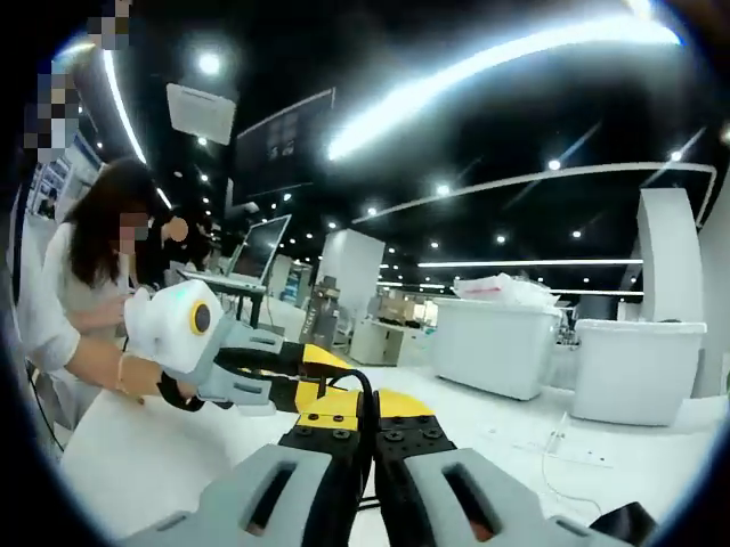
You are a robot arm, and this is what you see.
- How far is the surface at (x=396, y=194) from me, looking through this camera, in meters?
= 3.928
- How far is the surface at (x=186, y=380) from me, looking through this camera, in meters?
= 0.133
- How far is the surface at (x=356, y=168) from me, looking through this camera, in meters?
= 3.488
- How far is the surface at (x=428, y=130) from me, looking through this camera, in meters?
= 2.414
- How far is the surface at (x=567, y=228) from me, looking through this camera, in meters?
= 3.174
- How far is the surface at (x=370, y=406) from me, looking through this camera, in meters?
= 0.098
